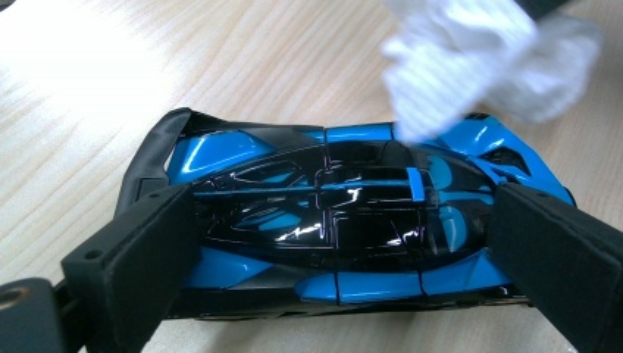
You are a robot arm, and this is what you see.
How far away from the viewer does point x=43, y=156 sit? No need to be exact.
About 0.14m.
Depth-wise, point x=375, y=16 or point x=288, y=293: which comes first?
Point x=288, y=293.
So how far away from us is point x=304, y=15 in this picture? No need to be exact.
About 0.19m.
